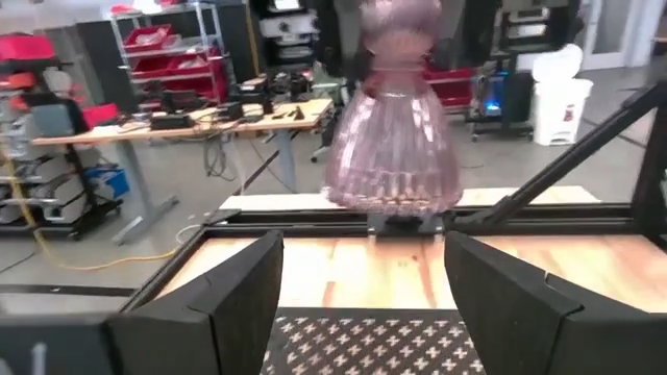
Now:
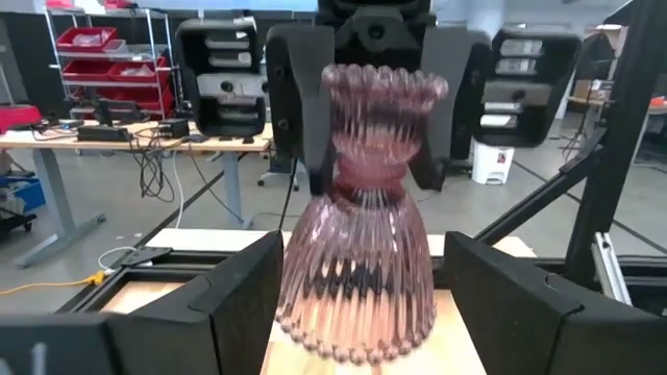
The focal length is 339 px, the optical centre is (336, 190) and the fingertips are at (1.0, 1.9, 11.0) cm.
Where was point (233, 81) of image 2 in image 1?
[288, 22]
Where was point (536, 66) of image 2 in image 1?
out of view
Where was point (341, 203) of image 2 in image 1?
[374, 95]
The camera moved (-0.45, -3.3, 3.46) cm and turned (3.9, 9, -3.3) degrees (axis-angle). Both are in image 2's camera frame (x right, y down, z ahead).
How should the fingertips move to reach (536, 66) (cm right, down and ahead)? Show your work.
In image 1: out of view, so can't triangulate
Depth by eye ~ 16.2 cm
Right of the camera ~ 9.7 cm
Down from the camera ~ -6.0 cm
From the fingertips = (right, down, depth) - fingertips = (9.7, -6.0, 16.2) - (1.0, 1.9, 11.0) = (8.7, -7.9, 5.2) cm
Between the fingers? no
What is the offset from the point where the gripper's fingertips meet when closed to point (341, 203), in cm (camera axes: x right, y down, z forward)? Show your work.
In image 1: (374, 95)
Lens distortion: small
Corrected for the turn = (374, 95) rotated by (-3.9, -9, 3.3) degrees = (325, 121)
Shift in y = 121 - 203 = -82 px
Pixels from centre = 121 - 190 = -69 px
Depth = (focal length * move down - pixels from centre * move ahead) / shift = (339 * (-3.3) - (-69) * 3.46) / (-82) = (-1118.7 - (-238.74)) / (-82) = -879.96 / (-82) = 10.7 cm
Right of the camera = (x - centre x) * depth / focal length = (341 - 336) * 10.7 / 339 = 0.2 cm
Down from the camera = (y - centre y) * depth / focal length = (203 - 190) * 10.7 / 339 = 0.4 cm
From the fingertips = (right, down, depth) - fingertips = (0.2, 0.4, 10.7) - (1.0, 1.9, 11.0) = (-0.8, -1.5, -0.3) cm
Between the fingers? maybe
